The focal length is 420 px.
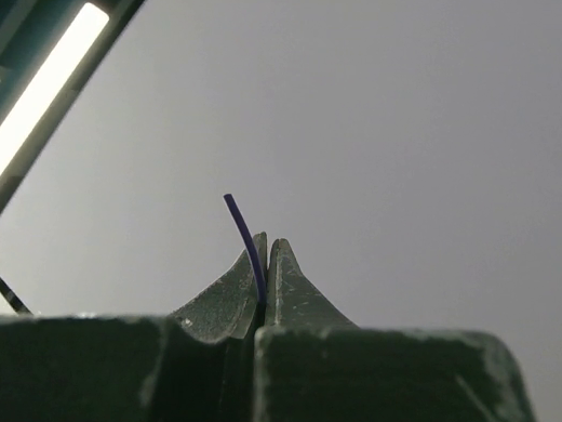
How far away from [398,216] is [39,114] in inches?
64.67

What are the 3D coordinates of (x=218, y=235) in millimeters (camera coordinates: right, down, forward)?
(-93, 36, 637)

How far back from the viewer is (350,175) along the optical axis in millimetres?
572

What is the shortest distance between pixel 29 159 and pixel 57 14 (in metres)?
0.649

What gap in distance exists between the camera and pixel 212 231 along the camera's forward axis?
2.104 ft

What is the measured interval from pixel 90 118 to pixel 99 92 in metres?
0.048

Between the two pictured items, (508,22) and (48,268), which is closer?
(508,22)

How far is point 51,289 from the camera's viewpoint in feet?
2.442

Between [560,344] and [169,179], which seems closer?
[560,344]

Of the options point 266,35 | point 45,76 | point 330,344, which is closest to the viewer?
point 330,344

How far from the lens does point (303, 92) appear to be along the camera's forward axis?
23.50 inches

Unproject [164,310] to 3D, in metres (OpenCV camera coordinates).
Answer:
(-0.181, 0.154, 0.667)

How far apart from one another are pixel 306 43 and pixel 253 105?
0.116m

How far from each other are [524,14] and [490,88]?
97 millimetres

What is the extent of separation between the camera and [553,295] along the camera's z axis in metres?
0.490

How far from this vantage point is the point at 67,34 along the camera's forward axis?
1.563 metres

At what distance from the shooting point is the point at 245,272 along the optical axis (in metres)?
0.110

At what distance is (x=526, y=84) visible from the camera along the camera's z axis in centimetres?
50.2

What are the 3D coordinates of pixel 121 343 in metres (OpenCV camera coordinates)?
(-0.013, 0.010, 0.034)

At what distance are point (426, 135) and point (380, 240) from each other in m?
0.148

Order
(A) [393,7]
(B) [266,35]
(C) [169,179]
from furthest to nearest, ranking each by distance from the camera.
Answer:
(C) [169,179], (B) [266,35], (A) [393,7]

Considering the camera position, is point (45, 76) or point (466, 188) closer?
point (466, 188)

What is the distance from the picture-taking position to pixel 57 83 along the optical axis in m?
1.654
